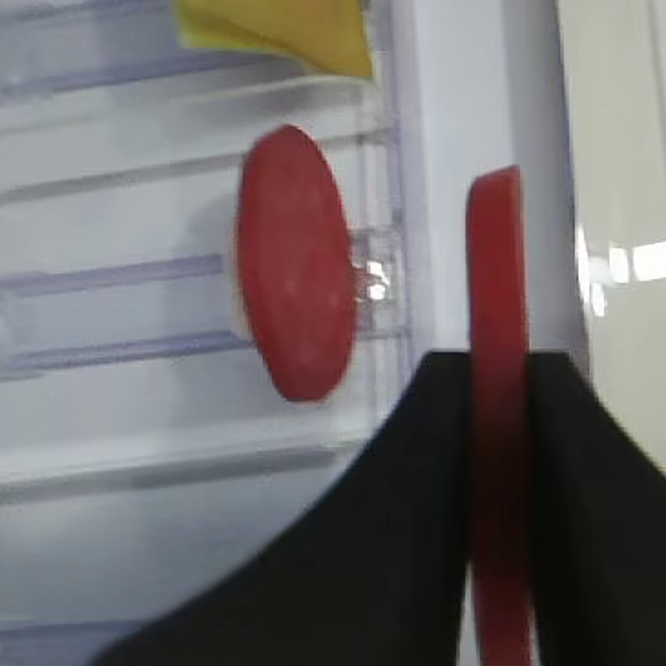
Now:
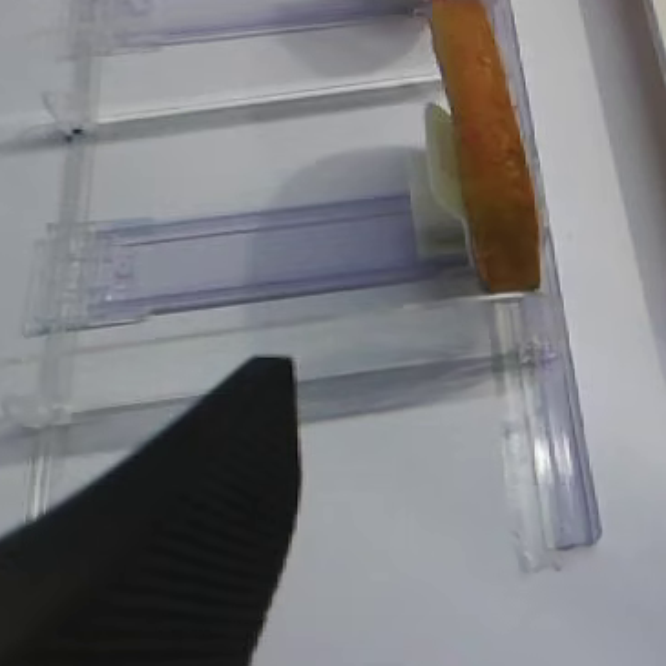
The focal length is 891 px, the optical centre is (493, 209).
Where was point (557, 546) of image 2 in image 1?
out of view
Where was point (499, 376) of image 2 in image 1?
out of view
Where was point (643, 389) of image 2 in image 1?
out of view
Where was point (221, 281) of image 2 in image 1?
out of view
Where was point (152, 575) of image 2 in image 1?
on the gripper
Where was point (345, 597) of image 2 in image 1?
out of view
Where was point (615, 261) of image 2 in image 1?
out of view
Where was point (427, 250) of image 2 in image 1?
out of view
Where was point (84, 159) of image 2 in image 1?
out of view
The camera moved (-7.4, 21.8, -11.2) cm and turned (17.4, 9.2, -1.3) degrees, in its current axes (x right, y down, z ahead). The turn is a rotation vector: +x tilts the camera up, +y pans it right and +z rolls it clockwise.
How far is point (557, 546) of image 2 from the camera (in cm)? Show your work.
Same point in image 1: out of view, so can't triangulate
Estimated depth ≈ 28.5 cm
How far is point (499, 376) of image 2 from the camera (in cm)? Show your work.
Same point in image 1: out of view, so can't triangulate
Estimated depth ≈ 31.1 cm
